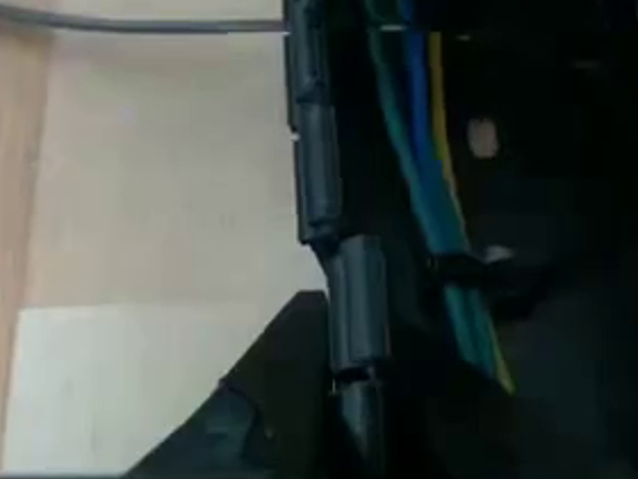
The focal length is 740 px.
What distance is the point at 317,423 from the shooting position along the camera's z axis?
6.9cm

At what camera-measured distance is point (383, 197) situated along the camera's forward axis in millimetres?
123

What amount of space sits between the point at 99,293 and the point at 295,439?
7.7 centimetres

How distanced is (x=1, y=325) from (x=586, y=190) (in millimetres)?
105

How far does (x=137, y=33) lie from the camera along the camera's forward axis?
5.75 inches

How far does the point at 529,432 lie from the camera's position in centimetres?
6.8

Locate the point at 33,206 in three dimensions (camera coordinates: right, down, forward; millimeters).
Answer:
(-55, -6, 137)

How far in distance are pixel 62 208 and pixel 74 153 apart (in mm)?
11

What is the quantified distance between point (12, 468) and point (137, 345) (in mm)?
29

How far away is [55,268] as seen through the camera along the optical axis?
0.438ft

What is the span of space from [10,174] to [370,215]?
0.235ft

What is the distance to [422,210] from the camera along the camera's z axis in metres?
0.123

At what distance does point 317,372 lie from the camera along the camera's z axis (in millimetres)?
79

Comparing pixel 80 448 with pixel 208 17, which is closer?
pixel 80 448

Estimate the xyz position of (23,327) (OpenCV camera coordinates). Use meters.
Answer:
(-0.053, 0.016, 0.131)

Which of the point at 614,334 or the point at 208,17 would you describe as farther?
the point at 208,17

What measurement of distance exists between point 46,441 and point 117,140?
56 mm

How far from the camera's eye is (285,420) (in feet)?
0.222

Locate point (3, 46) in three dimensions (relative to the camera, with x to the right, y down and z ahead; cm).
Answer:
(-6.7, -4.1, 14.9)

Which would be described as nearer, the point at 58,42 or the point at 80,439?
the point at 80,439

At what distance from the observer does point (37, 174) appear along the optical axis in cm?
13.9
